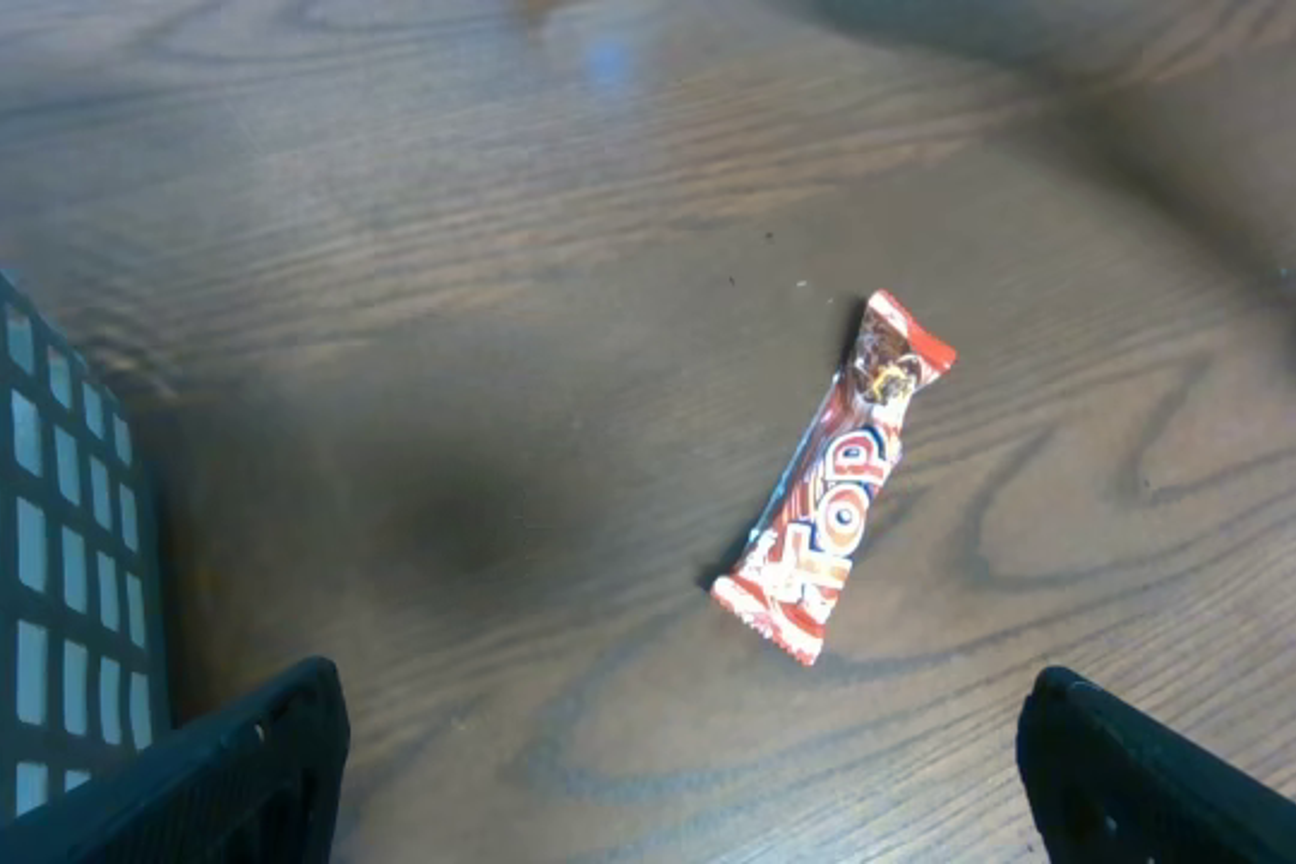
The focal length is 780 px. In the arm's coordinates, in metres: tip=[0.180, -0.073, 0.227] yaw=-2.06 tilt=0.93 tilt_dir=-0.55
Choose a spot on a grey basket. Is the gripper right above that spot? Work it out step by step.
Grey basket: pixel (39, 634)
Going straight down, the gripper lands at: (633, 791)
Offset right in the image ≈ -0.163 m
Offset up in the image ≈ 0.031 m
Image right, in the arm's axes = (cos(yaw), sin(yaw)) = (cos(-2.06), sin(-2.06)) = (-0.470, -0.883)
Image up, in the arm's axes = (-sin(yaw), cos(yaw)) = (0.883, -0.470)
Move = offset right · image right + offset up · image up = -0.163 · (-0.470, -0.883) + 0.031 · (0.883, -0.470) = (0.104, 0.129) m
New position = tip + move = (0.180, -0.073) + (0.104, 0.129) = (0.284, 0.056) m
Distance to move = √(0.104² + 0.129²) = 0.166 m
Lined up (within 0.02 m)? 0.166 ≥ 0.02, so no
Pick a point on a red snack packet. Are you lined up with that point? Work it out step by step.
Red snack packet: pixel (781, 589)
Going straight down, the gripper lands at: (633, 791)
Offset right in the image ≈ 0.061 m
Offset up in the image ≈ 0.081 m
Image right, in the arm's axes = (cos(yaw), sin(yaw)) = (cos(-2.06), sin(-2.06)) = (-0.470, -0.883)
Image up, in the arm's axes = (-sin(yaw), cos(yaw)) = (0.883, -0.470)
Move = offset right · image right + offset up · image up = 0.061 · (-0.470, -0.883) + 0.081 · (0.883, -0.470) = (0.043, -0.092) m
New position = tip + move = (0.180, -0.073) + (0.043, -0.092) = (0.223, -0.165) m
Distance to move = √(0.043² + (-0.092)²) = 0.102 m
Lined up (within 0.02 m)? 0.102 ≥ 0.02, so no
